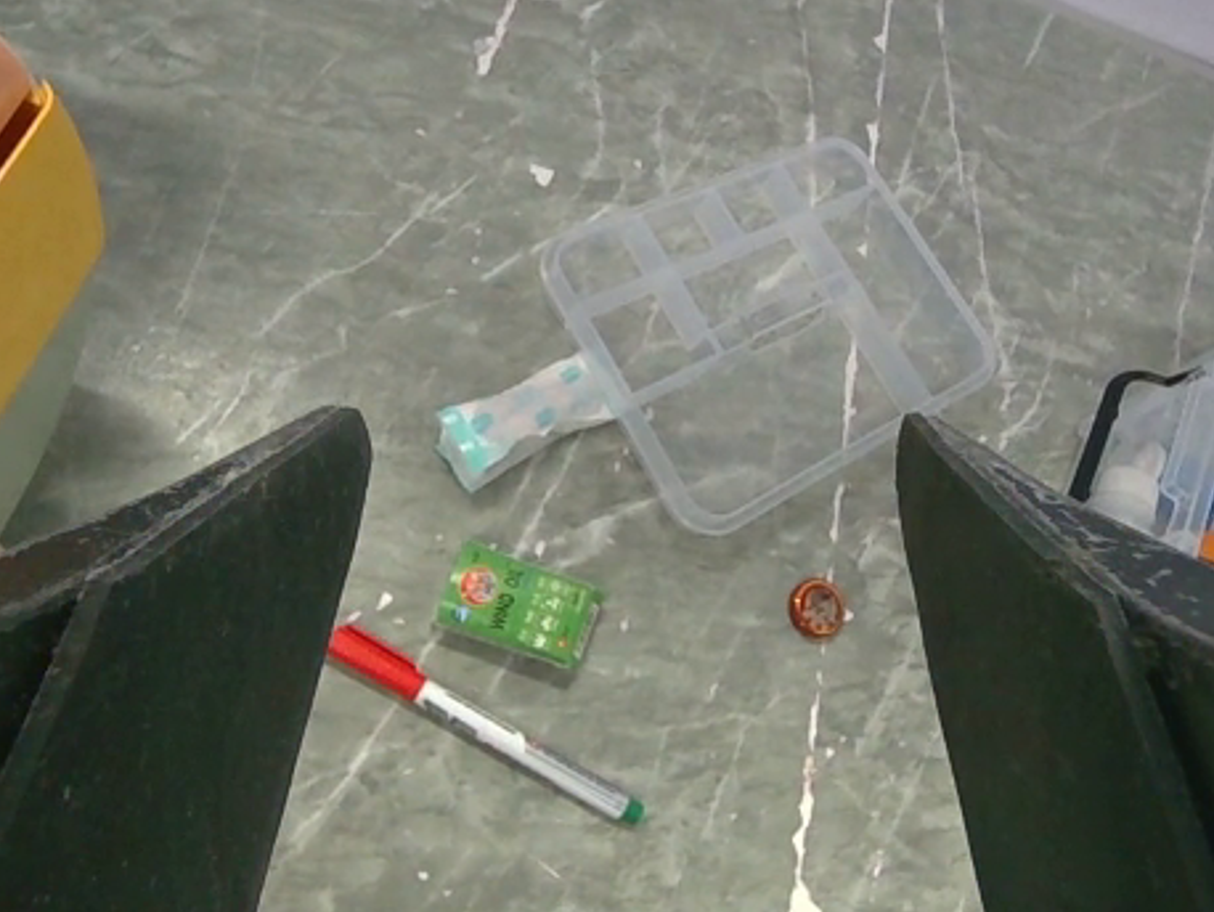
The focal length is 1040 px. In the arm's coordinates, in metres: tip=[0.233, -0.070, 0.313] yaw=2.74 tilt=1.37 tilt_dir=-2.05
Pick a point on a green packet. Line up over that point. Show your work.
Green packet: at (504, 600)
Going straight down, the gripper lands at: (418, 698)
Gap right in the picture ~ 0.028 m
Gap up in the picture ~ 0.038 m
Picture right, in the arm's axes = (cos(yaw), sin(yaw)) = (cos(2.74), sin(2.74)) = (-0.920, 0.391)
Picture up, in the arm's axes = (-sin(yaw), cos(yaw)) = (-0.391, -0.920)
Move = gap right * picture right + gap up * picture up = 0.028 * (-0.920, 0.391) + 0.038 * (-0.391, -0.920) = (-0.041, -0.024) m
Target = tip + move = (0.233, -0.070) + (-0.041, -0.024) = (0.192, -0.094) m
Distance to move = sqrt((-0.041)**2 + (-0.024)**2) = 0.048 m
Lined up before moving (within 0.02 m)? 0.048 >= 0.02, so no
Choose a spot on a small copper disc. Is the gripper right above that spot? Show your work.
Small copper disc: at (817, 605)
Going straight down, the gripper lands at: (418, 698)
Gap right in the picture ~ 0.173 m
Gap up in the picture ~ 0.050 m
Picture right, in the arm's axes = (cos(yaw), sin(yaw)) = (cos(2.74), sin(2.74)) = (-0.920, 0.391)
Picture up, in the arm's axes = (-sin(yaw), cos(yaw)) = (-0.391, -0.920)
Move = gap right * picture right + gap up * picture up = 0.173 * (-0.920, 0.391) + 0.050 * (-0.391, -0.920) = (-0.179, 0.022) m
Target = tip + move = (0.233, -0.070) + (-0.179, 0.022) = (0.054, -0.048) m
Distance to move = sqrt((-0.179)**2 + 0.022**2) = 0.180 m
Lined up (within 0.02 m)? 0.180 >= 0.02, so no
